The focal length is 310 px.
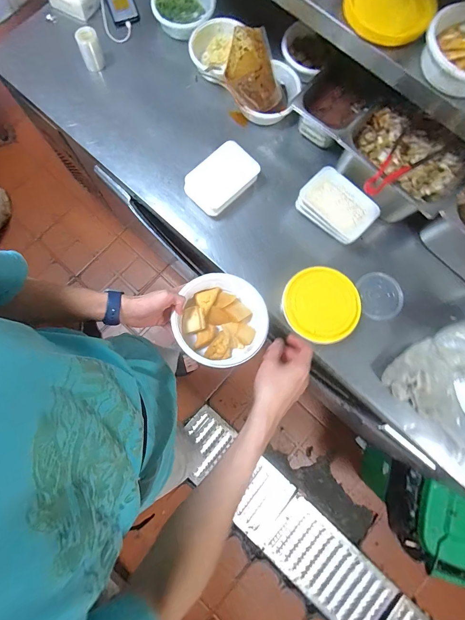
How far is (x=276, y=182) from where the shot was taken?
0.83 metres

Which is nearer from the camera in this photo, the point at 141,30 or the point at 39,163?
the point at 141,30

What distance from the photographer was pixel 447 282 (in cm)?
84.6

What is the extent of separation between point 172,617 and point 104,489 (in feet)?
0.53

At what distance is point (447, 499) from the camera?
1.04 m

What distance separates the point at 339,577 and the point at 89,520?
167.0 cm

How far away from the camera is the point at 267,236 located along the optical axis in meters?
0.82

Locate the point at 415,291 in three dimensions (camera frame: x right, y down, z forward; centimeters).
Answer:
(49.4, -5.5, 89.4)

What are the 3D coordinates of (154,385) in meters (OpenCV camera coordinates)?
(-0.141, 0.132, 0.539)

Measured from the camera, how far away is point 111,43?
85.9 centimetres

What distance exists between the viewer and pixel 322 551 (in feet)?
4.87

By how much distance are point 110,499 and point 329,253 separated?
0.71m

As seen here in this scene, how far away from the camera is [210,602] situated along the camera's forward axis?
1.40 meters

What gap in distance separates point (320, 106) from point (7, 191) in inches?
64.66

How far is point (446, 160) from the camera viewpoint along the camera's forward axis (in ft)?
2.50

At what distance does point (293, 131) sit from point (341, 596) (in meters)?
1.88

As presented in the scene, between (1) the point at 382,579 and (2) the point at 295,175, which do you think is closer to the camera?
(2) the point at 295,175

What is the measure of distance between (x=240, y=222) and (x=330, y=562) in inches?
62.06

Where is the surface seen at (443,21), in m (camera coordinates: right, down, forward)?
(0.393, -0.544, 0.596)

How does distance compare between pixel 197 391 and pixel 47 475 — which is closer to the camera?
pixel 47 475

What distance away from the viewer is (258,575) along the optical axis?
1426 millimetres

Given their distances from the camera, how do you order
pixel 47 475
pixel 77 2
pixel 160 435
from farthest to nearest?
pixel 77 2 → pixel 160 435 → pixel 47 475

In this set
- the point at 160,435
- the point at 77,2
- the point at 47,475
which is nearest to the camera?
the point at 47,475
